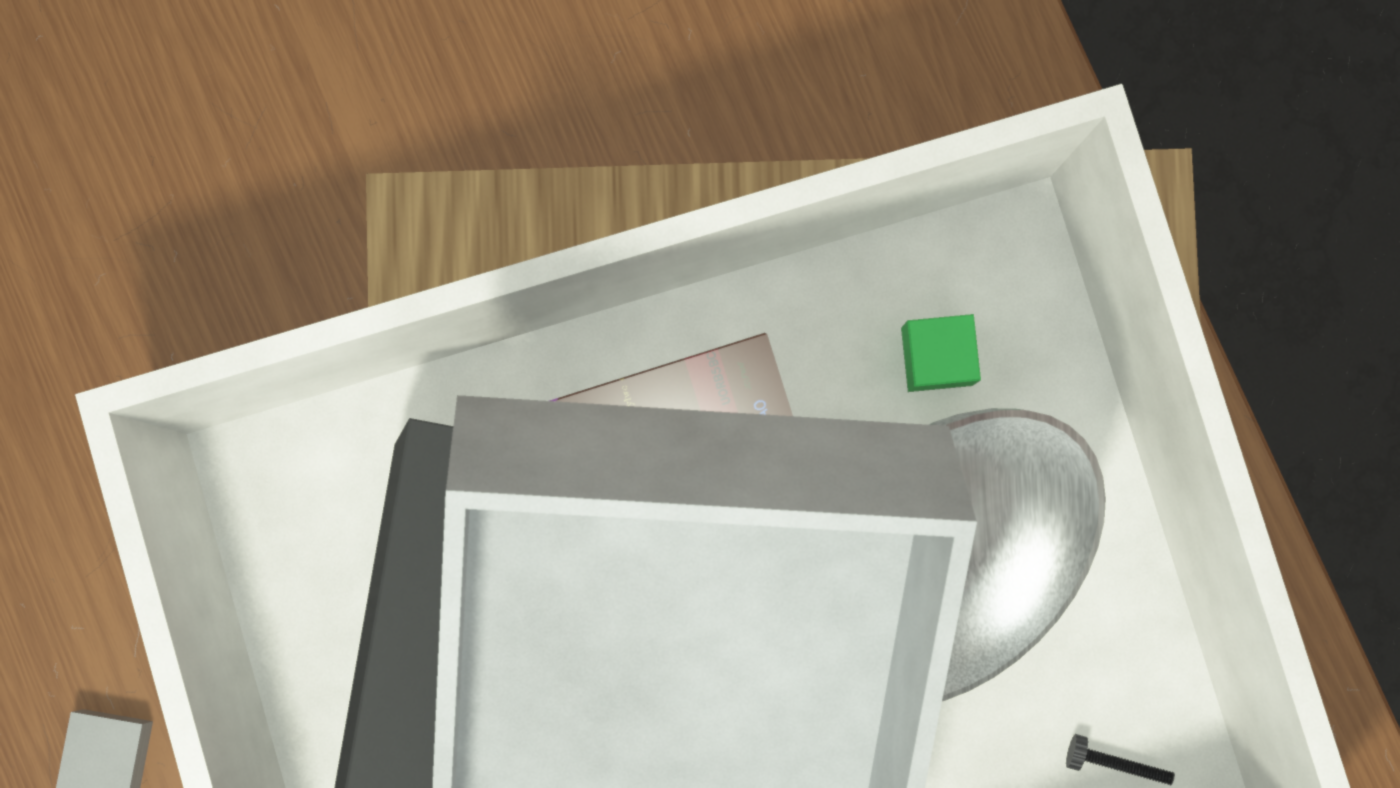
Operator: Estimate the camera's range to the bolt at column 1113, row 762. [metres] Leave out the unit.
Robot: 0.848
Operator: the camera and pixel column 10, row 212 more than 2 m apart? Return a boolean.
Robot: false
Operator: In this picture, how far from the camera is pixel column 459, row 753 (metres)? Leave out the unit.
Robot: 0.734
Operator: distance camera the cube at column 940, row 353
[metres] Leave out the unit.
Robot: 0.844
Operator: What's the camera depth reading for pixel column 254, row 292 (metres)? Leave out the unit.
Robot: 0.876
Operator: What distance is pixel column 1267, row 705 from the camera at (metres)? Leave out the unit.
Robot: 0.782
